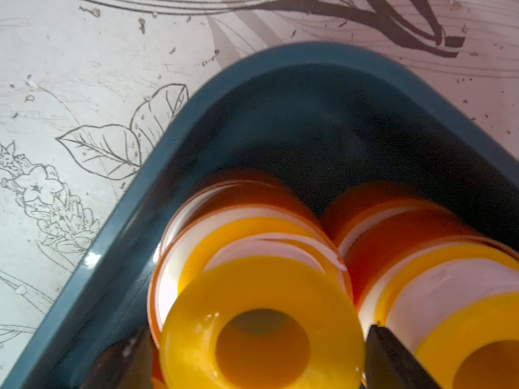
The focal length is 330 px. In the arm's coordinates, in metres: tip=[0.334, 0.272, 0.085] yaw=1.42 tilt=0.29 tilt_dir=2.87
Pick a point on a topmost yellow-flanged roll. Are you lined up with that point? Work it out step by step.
Topmost yellow-flanged roll: pixel (204, 361)
Going straight down, the gripper lands at: (261, 349)
Offset right in the picture ≈ -0.015 m
Offset up in the picture ≈ 0.005 m, after correcting for the viewing angle (in raw pixels, the point is below the landing spot)
Picture right, in the arm's axes = (cos(yaw), sin(yaw)) = (cos(1.42), sin(1.42)) = (0.150, 0.989)
Picture up, in the arm's axes = (-sin(yaw), cos(yaw)) = (-0.989, 0.150)
Move = offset right · picture right + offset up · picture up = -0.015 · (0.150, 0.989) + 0.005 · (-0.989, 0.150) = (-0.007, -0.014) m
Target = tip + move = (0.334, 0.272) + (-0.007, -0.014) = (0.327, 0.258) m
Distance to move = √((-0.007)² + (-0.014)²) = 0.016 m
Lined up (within 0.02 m)? 0.016 < 0.02, so yes
